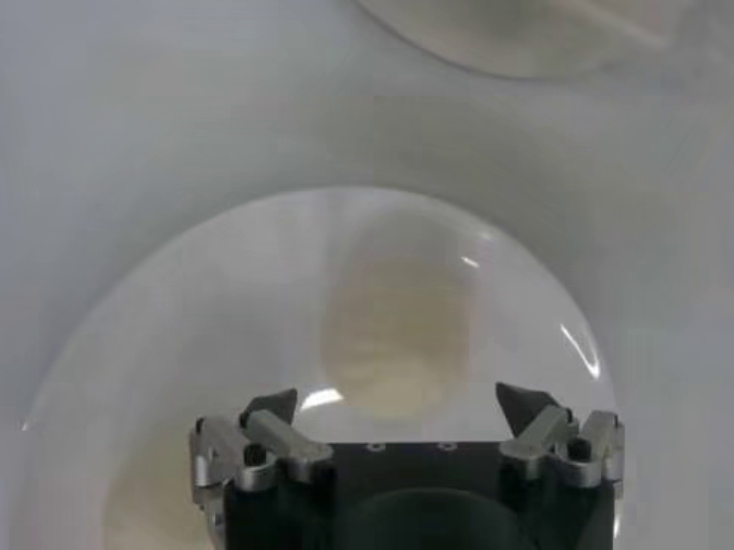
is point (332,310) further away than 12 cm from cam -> yes
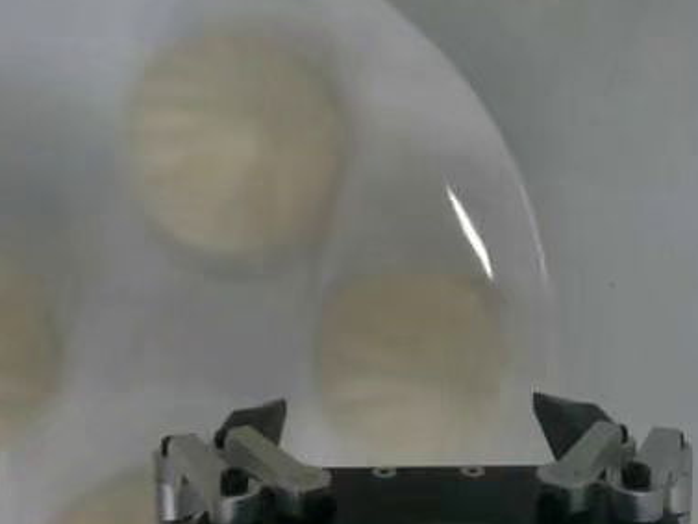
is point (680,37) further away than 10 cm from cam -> yes
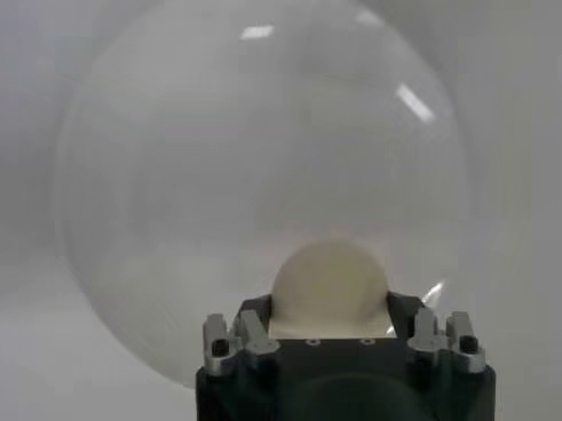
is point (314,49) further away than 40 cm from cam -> no
